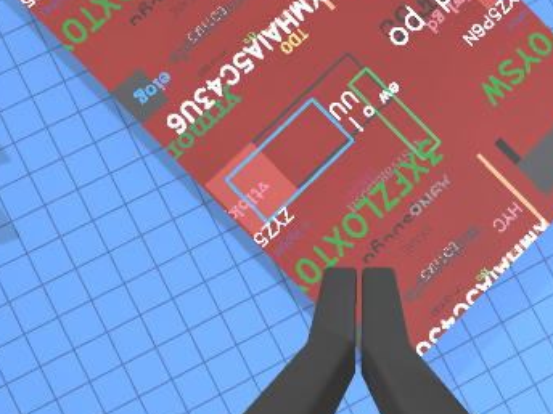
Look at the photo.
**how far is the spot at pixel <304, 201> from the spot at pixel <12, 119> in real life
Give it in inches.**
Around 4.1 in, point to point.

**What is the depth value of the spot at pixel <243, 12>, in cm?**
It's roughly 24.1 cm from the lens.

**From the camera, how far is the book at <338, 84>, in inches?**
9.3 in, roughly.

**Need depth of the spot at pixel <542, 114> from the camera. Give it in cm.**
Estimated at 23.2 cm.

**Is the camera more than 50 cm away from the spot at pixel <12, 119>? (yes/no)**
No

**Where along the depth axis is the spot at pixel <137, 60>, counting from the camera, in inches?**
Estimated at 9.5 in.

